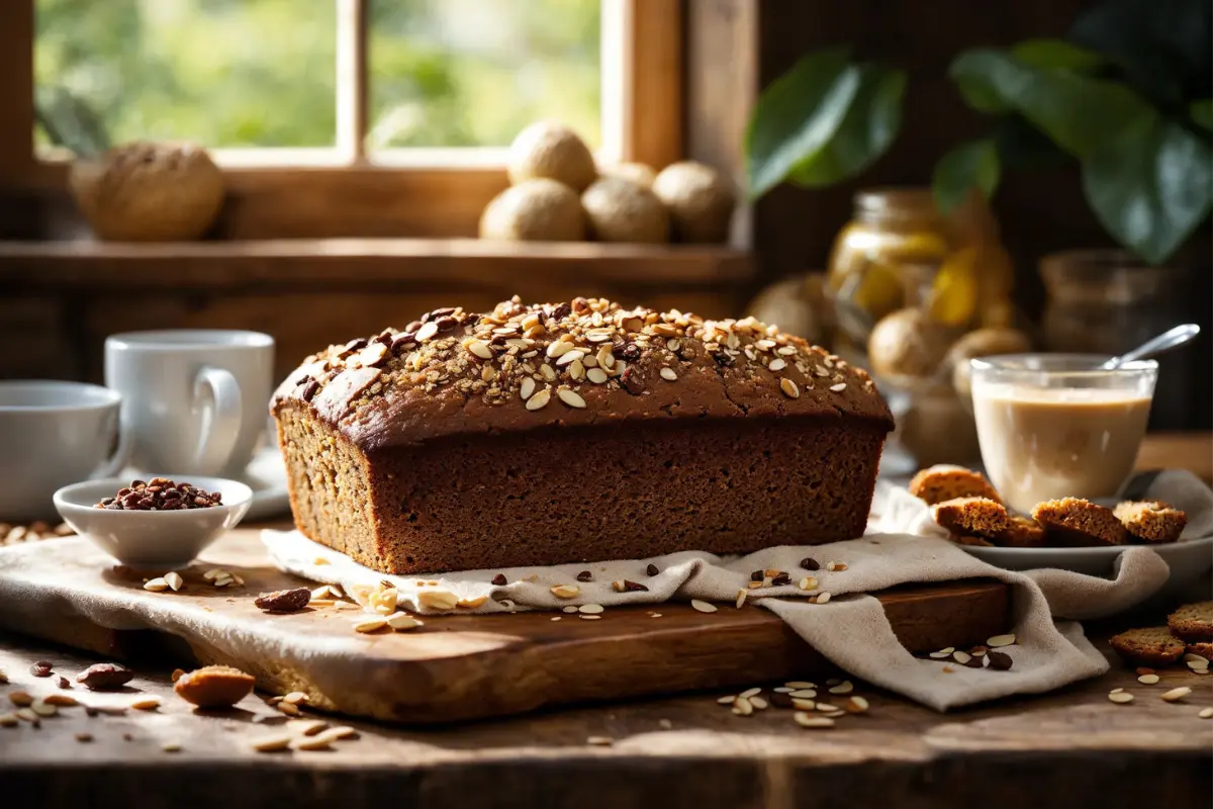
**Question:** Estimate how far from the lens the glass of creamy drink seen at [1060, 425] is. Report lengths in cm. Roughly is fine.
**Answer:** Roughly 109 cm from the viewpoint.

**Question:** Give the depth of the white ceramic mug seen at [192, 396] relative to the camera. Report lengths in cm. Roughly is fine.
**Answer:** It's roughly 114 cm from the lens.

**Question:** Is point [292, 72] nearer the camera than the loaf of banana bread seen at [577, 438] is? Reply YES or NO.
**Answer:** NO

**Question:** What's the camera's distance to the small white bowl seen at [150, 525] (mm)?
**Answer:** The depth is 986 mm.

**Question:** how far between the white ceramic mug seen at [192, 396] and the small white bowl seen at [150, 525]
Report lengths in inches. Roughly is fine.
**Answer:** 6 in or so.

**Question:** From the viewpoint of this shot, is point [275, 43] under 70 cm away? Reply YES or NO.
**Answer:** NO

